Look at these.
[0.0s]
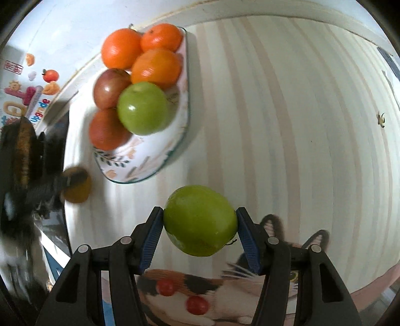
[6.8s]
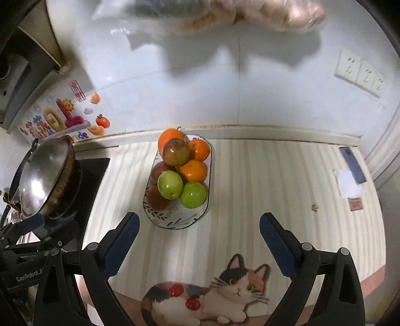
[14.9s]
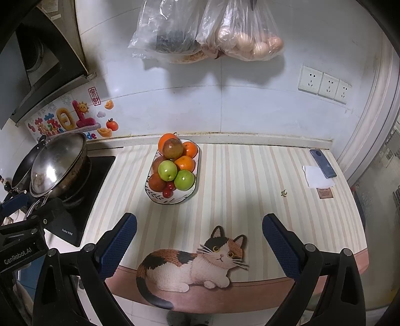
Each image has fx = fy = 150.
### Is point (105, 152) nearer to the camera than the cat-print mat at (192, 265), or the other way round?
The cat-print mat at (192, 265)

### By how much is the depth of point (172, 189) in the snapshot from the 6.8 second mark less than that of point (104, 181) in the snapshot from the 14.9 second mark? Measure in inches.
8.5 inches

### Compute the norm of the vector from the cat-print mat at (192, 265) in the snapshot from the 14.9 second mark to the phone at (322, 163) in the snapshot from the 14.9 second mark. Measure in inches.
Approx. 24.4 inches

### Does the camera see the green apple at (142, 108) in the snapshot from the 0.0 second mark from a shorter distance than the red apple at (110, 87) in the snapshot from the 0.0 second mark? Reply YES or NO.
YES

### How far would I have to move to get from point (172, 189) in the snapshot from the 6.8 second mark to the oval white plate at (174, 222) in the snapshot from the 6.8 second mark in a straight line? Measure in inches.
Approx. 3.3 inches

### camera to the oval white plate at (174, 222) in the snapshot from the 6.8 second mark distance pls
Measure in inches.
Approx. 13.2 inches

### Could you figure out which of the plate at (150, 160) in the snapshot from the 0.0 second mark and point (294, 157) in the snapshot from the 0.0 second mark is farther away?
The plate at (150, 160) in the snapshot from the 0.0 second mark

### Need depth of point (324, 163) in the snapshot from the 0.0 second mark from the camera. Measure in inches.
Approx. 5.0 inches

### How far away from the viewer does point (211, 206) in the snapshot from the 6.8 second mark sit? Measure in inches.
Approx. 14.2 inches

